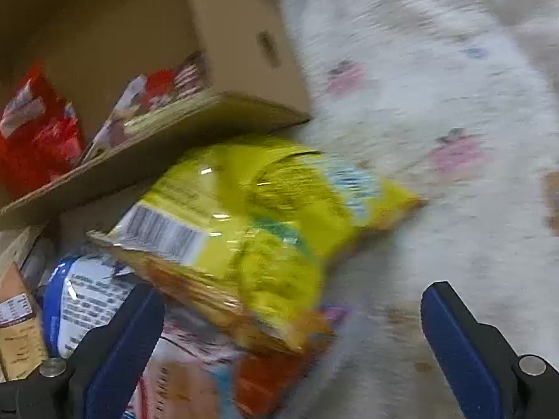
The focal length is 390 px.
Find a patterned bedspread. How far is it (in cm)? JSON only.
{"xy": [553, 23], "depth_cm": 13.8}
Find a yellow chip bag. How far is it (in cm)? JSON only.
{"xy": [239, 231], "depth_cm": 12.5}
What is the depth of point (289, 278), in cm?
11.4
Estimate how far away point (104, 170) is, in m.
0.149
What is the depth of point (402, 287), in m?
0.145
